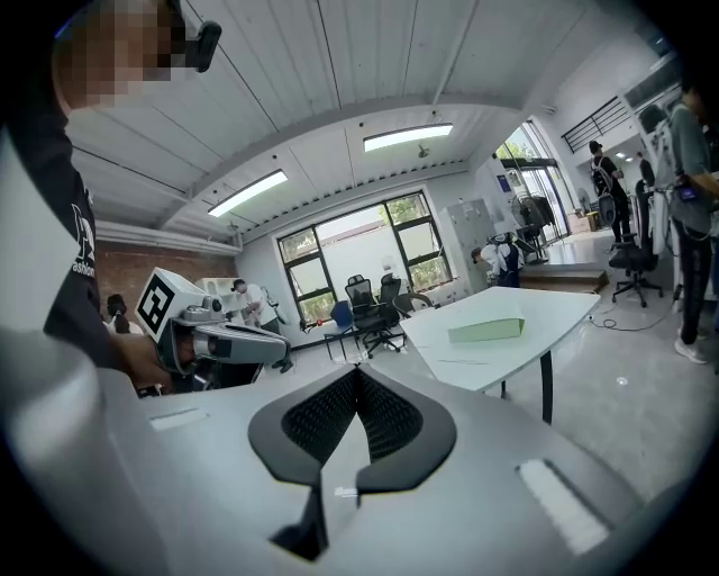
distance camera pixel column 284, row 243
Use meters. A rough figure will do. 3.79 meters.
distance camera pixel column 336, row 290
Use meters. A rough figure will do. 3.73 meters.
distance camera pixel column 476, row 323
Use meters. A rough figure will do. 0.50 meters.
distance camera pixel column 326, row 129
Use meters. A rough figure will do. 1.45 meters.
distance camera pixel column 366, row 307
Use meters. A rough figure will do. 2.78 meters.
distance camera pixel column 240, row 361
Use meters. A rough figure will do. 0.16 meters.
